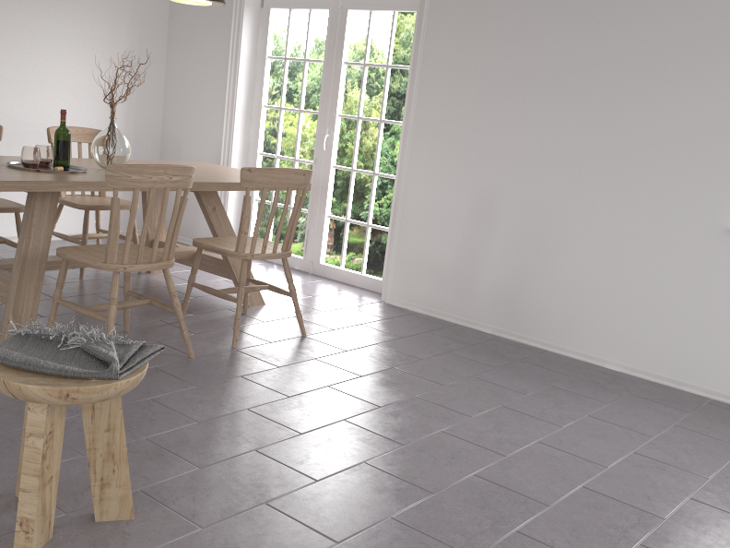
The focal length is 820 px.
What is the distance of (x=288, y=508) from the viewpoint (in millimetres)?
2501

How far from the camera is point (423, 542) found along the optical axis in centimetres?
241

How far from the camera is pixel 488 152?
16.1 ft

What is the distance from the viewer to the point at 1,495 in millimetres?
2352

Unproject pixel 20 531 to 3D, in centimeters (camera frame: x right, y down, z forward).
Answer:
(-89, 67, 207)

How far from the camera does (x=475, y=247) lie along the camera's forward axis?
5.00 meters

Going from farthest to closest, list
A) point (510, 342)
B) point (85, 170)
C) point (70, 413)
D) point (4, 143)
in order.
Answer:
point (4, 143) → point (510, 342) → point (85, 170) → point (70, 413)

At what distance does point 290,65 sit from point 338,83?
0.51m

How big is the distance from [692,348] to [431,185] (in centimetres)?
181

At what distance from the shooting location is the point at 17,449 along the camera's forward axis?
2.66 metres

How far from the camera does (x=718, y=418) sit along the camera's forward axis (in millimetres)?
3914

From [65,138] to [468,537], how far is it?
2.91m

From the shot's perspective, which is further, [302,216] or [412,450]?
[302,216]

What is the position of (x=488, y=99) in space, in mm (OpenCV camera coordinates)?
(726, -1023, 4872)

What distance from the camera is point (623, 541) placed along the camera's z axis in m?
2.58

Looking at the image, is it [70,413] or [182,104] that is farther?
[182,104]

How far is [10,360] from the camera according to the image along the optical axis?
2.09 m

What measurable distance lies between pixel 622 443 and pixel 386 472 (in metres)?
1.15

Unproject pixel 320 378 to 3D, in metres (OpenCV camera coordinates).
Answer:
(-0.21, 0.48, 3.76)

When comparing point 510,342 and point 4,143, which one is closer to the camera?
point 510,342

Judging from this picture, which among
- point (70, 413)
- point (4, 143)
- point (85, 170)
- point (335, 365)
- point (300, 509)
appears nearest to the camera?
point (300, 509)

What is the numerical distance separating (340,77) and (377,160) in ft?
2.17

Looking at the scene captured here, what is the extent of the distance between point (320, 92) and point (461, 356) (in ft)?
8.01
